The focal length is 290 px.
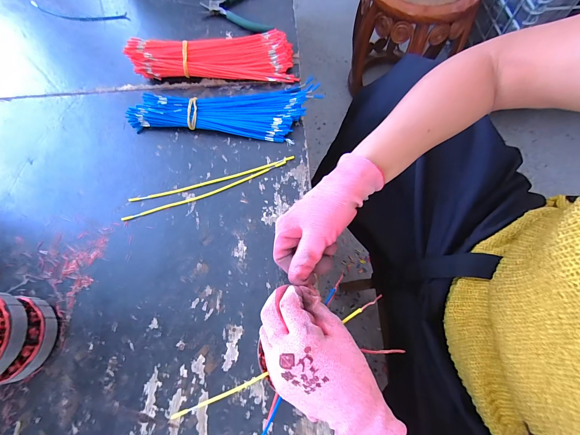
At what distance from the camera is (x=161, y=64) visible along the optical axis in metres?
0.429

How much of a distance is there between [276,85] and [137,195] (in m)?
0.264

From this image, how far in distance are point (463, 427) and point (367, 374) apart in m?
0.214

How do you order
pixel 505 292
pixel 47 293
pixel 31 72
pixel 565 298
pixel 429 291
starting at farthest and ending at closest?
pixel 31 72, pixel 429 291, pixel 47 293, pixel 505 292, pixel 565 298

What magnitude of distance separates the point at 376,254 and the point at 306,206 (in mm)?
323

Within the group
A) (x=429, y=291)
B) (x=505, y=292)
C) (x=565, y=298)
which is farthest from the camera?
(x=429, y=291)

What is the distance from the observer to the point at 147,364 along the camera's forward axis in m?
0.316

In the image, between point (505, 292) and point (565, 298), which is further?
point (505, 292)

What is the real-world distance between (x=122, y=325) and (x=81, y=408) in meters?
0.086

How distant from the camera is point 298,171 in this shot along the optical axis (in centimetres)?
39.2

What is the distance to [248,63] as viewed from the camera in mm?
439

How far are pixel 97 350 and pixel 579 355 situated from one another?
44.9cm

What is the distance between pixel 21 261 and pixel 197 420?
298mm

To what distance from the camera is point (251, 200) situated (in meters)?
0.379

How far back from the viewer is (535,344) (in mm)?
266

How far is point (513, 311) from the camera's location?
0.293 meters

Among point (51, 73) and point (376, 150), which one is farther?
point (51, 73)

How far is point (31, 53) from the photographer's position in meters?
0.482

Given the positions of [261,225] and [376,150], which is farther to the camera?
[261,225]

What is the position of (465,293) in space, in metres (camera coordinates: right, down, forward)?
(0.227, 0.098, 0.374)

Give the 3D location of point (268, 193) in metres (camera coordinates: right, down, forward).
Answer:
(-0.028, -0.033, 0.382)

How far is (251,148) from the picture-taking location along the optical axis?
1.343 ft

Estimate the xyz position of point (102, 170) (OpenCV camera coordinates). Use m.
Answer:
(-0.266, -0.067, 0.402)
